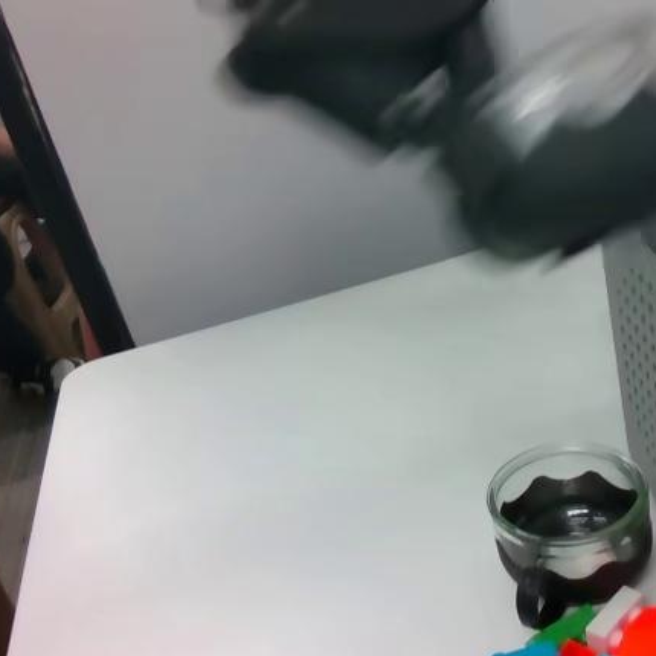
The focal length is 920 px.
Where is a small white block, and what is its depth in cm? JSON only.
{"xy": [612, 618], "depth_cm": 41.3}
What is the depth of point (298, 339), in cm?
73.3
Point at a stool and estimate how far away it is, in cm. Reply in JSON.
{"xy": [49, 321], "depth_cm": 245.2}
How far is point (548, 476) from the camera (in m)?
0.470
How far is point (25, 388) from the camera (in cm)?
251.1
